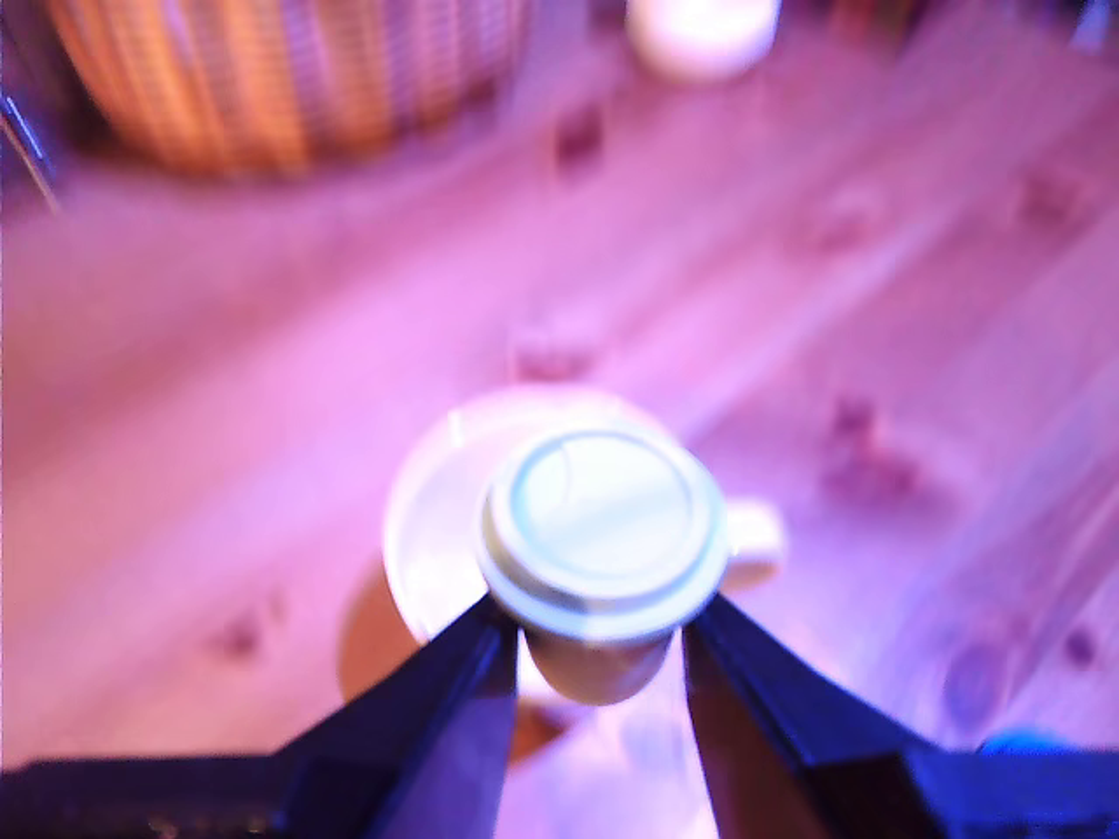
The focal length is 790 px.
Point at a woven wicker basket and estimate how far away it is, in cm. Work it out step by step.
Position in the image: (219, 86)
Edges: (86, 86), (499, 86)
Apparent span = 499 - 86 = 413 px
True span ≈ 17.8 cm
Depth = focal length × true span / apparent span = 790 × 17.8 / 413 = 34.0 cm
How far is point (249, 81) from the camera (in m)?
0.31
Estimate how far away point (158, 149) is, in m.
0.35
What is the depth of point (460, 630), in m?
0.11
